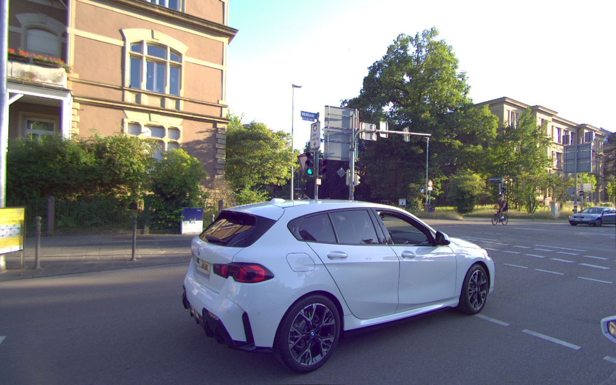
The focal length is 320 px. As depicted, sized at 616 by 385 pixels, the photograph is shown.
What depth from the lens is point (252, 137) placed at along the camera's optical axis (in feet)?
62.3

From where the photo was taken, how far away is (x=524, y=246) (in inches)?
407

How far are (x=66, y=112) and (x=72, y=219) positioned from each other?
19.6 feet

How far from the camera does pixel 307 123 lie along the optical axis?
442 inches

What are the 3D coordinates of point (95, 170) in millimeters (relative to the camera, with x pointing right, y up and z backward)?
(-8207, 889, -12044)

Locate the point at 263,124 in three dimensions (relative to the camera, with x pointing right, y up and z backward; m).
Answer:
(-2.81, 4.04, -18.93)

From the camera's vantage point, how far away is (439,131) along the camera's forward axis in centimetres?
4170

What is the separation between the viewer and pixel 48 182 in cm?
1154

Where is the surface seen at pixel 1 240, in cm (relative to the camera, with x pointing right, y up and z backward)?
(-610, -87, -624)

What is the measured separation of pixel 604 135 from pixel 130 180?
9924 centimetres

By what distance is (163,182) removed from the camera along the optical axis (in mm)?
12167

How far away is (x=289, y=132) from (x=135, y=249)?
12519mm

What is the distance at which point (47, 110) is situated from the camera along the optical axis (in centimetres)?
1519

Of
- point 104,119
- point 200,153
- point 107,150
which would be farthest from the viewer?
point 200,153

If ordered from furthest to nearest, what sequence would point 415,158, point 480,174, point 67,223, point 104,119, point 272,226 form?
point 415,158, point 480,174, point 104,119, point 67,223, point 272,226

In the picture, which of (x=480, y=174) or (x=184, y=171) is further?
(x=480, y=174)

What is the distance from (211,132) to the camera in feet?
59.1

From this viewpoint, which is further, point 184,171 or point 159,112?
point 159,112

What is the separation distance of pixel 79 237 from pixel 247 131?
1035 centimetres

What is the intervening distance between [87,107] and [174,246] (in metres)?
10.1

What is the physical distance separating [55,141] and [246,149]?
8.86 meters

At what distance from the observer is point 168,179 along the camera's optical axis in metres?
12.1

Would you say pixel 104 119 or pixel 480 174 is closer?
pixel 104 119
